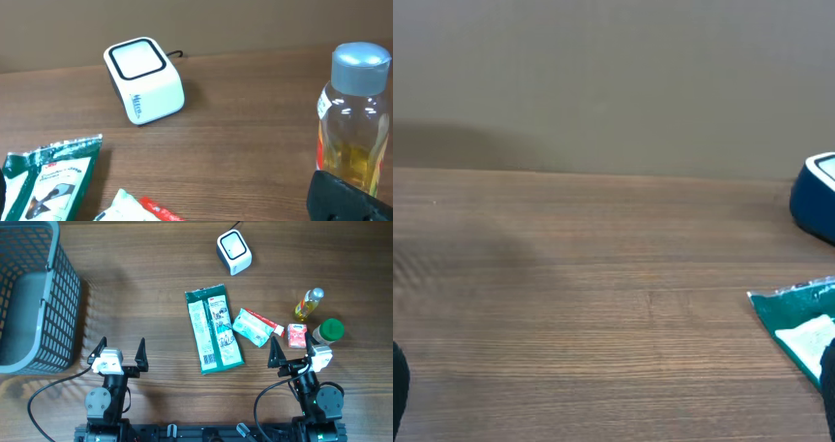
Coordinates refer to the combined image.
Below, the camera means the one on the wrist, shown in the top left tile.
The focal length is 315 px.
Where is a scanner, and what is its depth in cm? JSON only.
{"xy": [144, 81], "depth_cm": 44.2}
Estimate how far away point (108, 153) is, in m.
0.41
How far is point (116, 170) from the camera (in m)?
0.38
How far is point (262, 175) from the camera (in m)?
0.33
